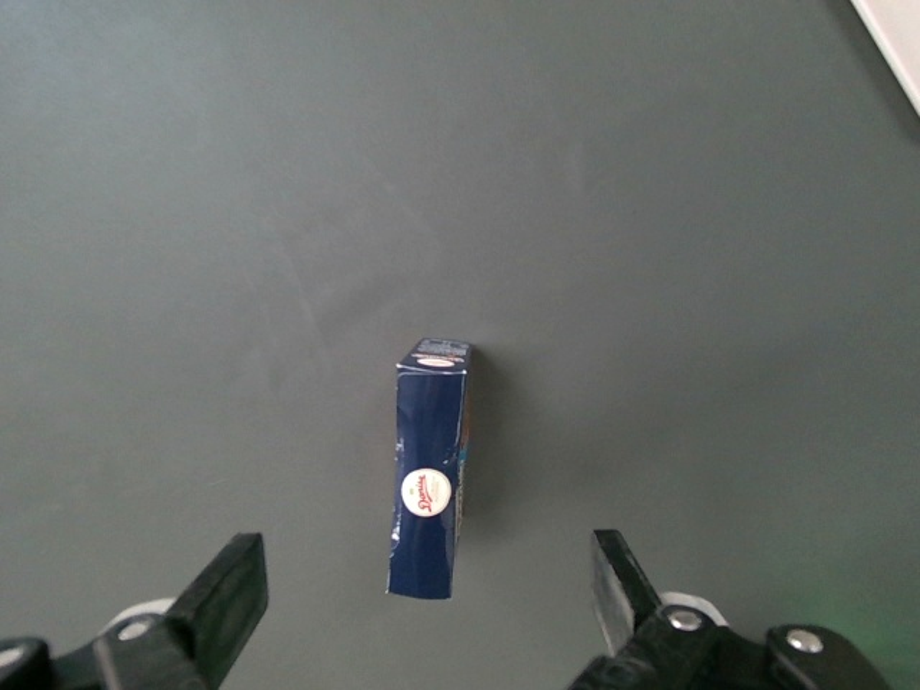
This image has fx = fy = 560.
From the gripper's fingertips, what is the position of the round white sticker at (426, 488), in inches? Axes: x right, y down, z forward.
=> (-0.4, 1.0, 6.3)
